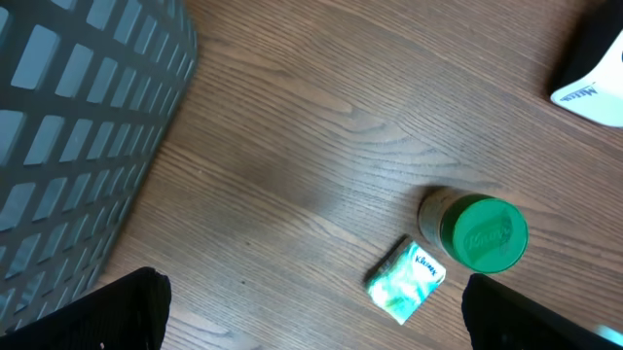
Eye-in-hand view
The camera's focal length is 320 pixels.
The camera's distance to the spot at pixel (547, 168) comes out to 0.346 metres.
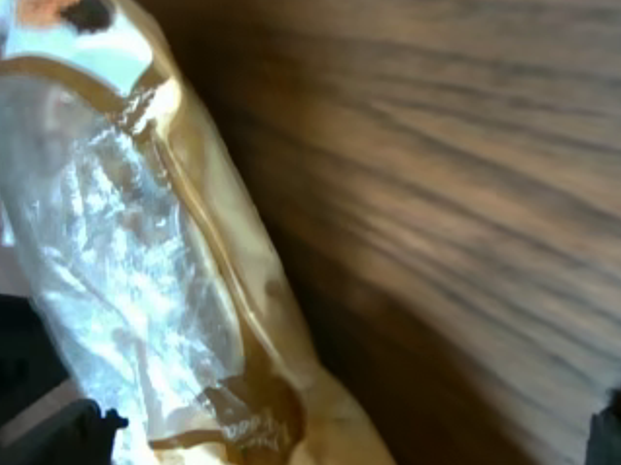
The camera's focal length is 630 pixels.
The camera's distance to the spot at pixel (230, 290) comes out to 0.118 metres.
